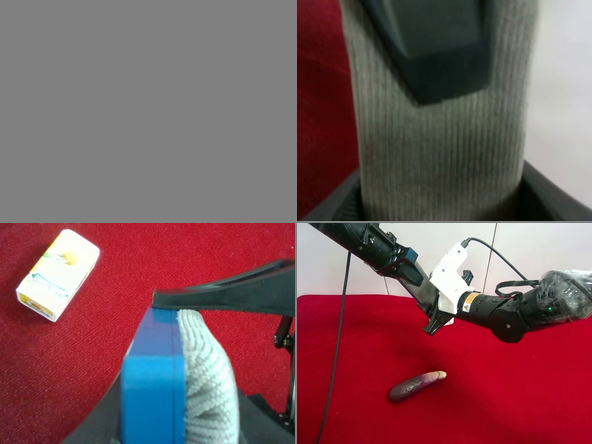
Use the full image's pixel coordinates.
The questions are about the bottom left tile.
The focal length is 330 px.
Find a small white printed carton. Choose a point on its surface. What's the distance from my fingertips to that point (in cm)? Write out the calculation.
Where the fingertips would meet: pixel (171, 391), depth ~ 12.0 cm
Small white printed carton: pixel (59, 273), depth ~ 30.9 cm
Forward = object depth - fingertip depth = 30.9 - 12.0 = 18.9 cm
Right of the fingertips ~ -9.8 cm
Down from the fingertips ~ -6.6 cm
Straight-line distance = sqrt(forward**2 + right**2 + down**2) = sqrt(18.9**2 + (-9.8)**2 + (-6.6)**2) = 22.3 cm
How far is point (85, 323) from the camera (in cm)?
34.9
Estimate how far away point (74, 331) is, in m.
0.343
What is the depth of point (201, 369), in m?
0.074
